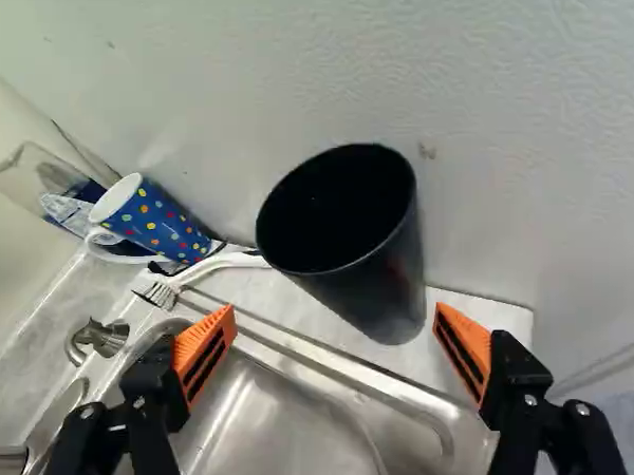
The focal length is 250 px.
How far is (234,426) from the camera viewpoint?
445 millimetres

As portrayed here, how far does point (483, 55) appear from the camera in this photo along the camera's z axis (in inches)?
3.55

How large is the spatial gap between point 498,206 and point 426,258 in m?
0.084

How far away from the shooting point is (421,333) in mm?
227

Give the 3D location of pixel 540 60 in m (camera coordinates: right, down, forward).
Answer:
(0.076, -0.060, 0.083)

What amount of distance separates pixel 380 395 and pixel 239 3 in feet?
0.903

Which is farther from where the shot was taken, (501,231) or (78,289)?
(78,289)

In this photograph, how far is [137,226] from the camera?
35.6 centimetres

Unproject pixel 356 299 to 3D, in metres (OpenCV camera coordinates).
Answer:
(0.021, 0.033, 0.131)

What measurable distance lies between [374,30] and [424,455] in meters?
0.264

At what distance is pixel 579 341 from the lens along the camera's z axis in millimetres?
208

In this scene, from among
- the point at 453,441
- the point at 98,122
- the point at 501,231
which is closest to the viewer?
the point at 501,231

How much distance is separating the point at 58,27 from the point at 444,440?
42.0cm

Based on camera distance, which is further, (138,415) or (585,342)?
(585,342)

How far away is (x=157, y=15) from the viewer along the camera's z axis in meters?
0.145

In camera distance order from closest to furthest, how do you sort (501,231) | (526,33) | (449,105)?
1. (526,33)
2. (449,105)
3. (501,231)

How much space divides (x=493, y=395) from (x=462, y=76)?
0.137 meters

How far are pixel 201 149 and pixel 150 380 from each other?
0.655ft

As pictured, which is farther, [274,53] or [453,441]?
[453,441]

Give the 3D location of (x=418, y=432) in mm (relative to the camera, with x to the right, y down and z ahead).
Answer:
(81, 154, 185)

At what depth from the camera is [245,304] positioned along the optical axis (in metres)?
0.339

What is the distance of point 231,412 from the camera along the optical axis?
45.9 centimetres

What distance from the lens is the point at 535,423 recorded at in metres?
0.086
